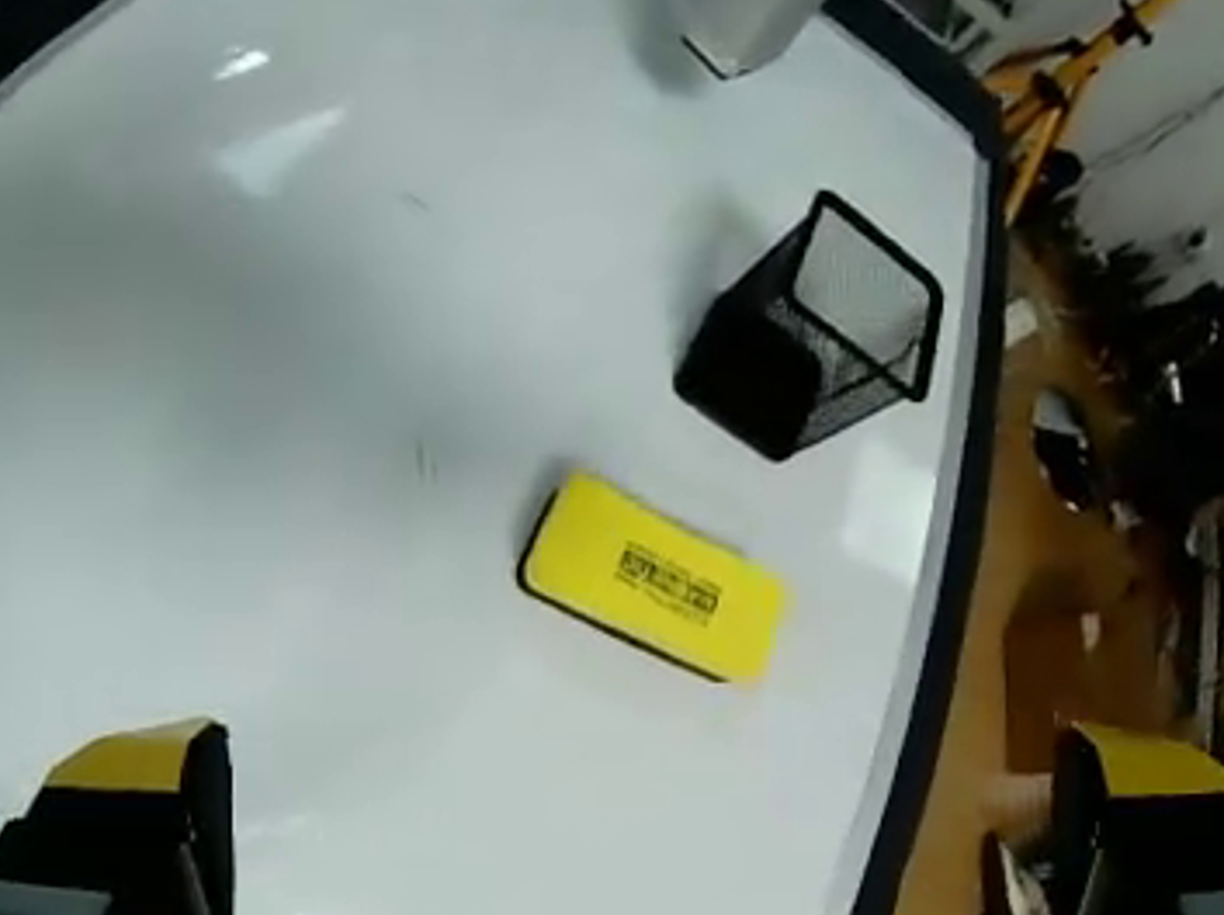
Give the depth of the basket at (x=820, y=337) relative to the camera. Answer in m. No need to be exact. Tell me briefly.
The camera is separated from the basket at (x=820, y=337) by 0.29 m.
Let me know whether the yellow eraser at (x=612, y=563) exceeds 0.1 m in width.
No
How far away from the viewer does the yellow eraser at (x=612, y=563) sit (m)? No need to be exact. Tell me briefly.
From the viewpoint of this photo, the yellow eraser at (x=612, y=563) is 0.28 m away.
